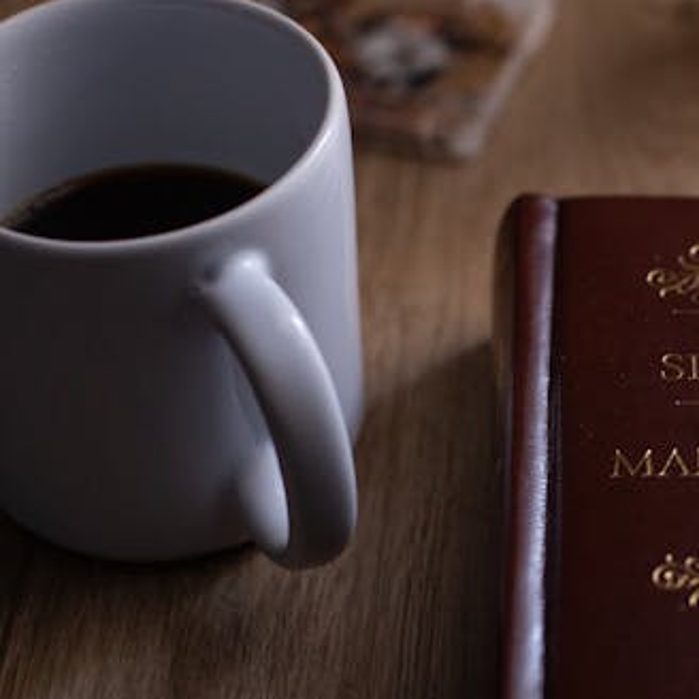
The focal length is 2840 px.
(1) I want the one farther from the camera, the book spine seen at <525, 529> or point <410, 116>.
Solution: point <410, 116>
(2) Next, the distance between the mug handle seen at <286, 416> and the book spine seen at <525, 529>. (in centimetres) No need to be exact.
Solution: 6
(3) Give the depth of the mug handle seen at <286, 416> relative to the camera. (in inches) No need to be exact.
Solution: 25
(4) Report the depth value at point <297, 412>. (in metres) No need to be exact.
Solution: 0.63
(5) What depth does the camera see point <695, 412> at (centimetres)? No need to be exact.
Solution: 68
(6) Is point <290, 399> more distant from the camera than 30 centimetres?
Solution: Yes.
